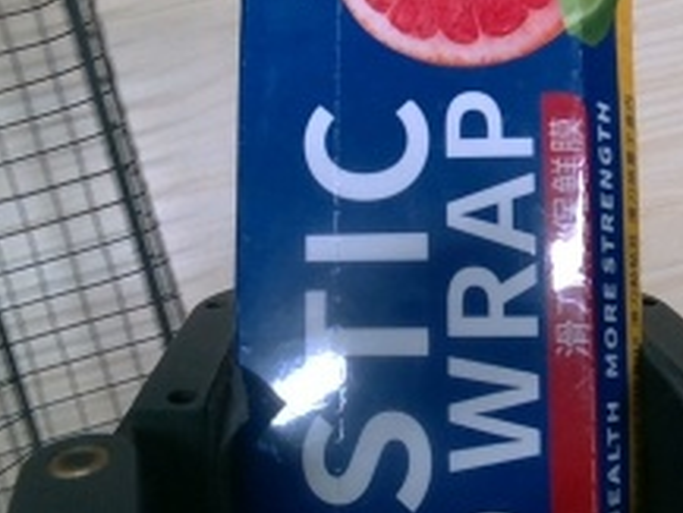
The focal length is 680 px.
- What's the difference between how far point (23, 89) is and how far point (297, 29) is from the camera? Round it. Write numbers in words.
- twenty centimetres
- If you stretched a string from point (498, 146) straight to point (14, 102), how long would it be? Round it. Write numbers in words.
- twenty-six centimetres
- Let me know whether point (498, 146) is farther from the camera than 4 centimetres. Answer yes or no.
- yes
- Along the camera's depth axis, how much farther is point (14, 102) than point (498, 410)? Round it. Write numbers in words.
- twenty-one centimetres
- Looking at this photo, what's the depth of point (574, 39)? Round it. Write numbers in words.
- eight centimetres
